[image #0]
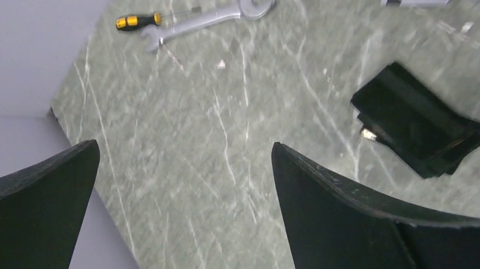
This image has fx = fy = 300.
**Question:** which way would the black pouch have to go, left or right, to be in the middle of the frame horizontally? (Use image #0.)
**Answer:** left

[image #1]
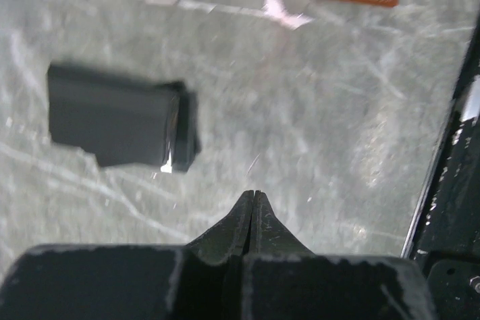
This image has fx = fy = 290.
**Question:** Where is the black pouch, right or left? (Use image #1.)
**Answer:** left

